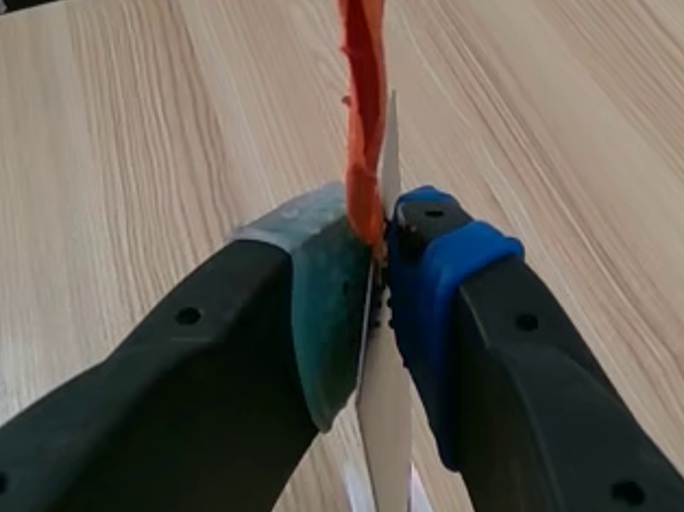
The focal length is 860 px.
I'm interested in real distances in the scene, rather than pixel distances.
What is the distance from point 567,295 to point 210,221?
22.1cm

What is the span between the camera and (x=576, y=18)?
61.5cm

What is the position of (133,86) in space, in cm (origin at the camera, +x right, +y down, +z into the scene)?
(-14.6, -12.1, 62.3)

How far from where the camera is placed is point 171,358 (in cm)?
8.4

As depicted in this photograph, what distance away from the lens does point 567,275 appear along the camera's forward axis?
480mm

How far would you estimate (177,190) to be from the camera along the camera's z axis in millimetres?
557

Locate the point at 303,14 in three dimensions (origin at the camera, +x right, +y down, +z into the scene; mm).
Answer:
(-28, -185, 650)

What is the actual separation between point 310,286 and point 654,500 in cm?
5.3

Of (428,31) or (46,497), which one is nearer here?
(46,497)

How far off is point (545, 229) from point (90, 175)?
294 mm

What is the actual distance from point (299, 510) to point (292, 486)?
1.3 cm

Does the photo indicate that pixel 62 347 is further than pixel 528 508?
Yes

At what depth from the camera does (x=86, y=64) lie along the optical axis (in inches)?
25.40

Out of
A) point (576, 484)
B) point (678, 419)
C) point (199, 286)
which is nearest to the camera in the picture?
point (576, 484)

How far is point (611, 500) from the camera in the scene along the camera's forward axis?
65 millimetres

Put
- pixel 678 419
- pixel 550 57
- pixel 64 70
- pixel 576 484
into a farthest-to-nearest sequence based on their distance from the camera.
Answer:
1. pixel 64 70
2. pixel 550 57
3. pixel 678 419
4. pixel 576 484

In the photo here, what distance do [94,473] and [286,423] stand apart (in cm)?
3.7

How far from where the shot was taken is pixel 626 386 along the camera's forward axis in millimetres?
434

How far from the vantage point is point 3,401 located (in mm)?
482

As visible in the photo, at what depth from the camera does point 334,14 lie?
2.124 ft

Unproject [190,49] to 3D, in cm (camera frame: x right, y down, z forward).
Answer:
(-11.0, -15.3, 64.2)

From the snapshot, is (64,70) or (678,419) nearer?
(678,419)

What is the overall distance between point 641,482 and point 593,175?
1.578ft
